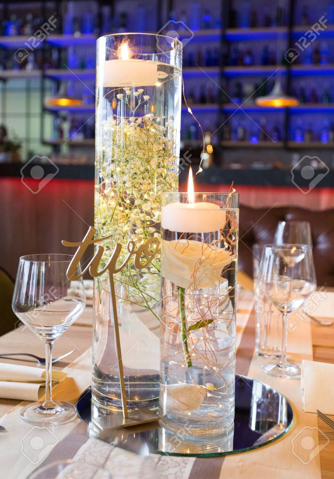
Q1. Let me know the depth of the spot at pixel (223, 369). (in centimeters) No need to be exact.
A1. 96

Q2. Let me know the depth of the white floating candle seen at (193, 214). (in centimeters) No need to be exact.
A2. 94

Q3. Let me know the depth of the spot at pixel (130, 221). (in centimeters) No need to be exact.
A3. 104

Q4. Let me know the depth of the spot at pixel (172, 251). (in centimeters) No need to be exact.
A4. 94

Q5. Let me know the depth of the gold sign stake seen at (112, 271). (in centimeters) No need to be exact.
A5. 98

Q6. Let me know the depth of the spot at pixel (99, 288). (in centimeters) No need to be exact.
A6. 104

